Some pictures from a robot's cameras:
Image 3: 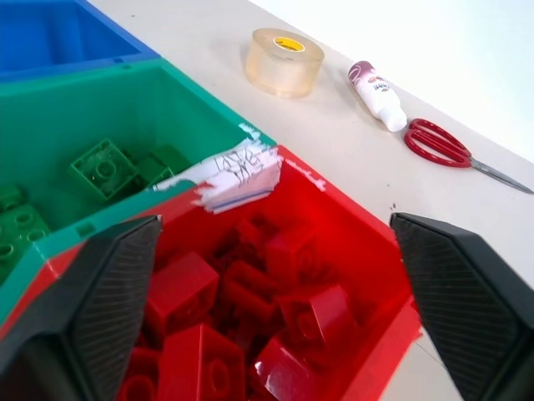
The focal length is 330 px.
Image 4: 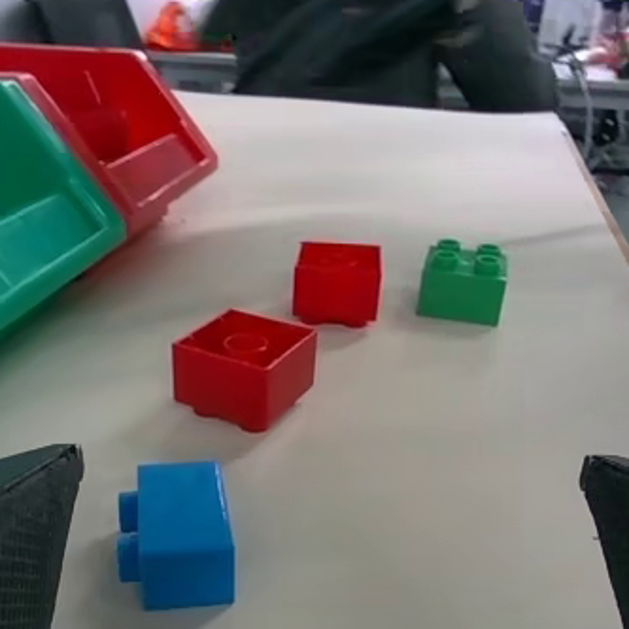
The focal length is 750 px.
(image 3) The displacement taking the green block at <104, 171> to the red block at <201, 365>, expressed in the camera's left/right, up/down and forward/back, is 0.085 m to the right, 0.084 m down and 0.098 m back.
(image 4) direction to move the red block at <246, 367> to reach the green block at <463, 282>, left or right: right
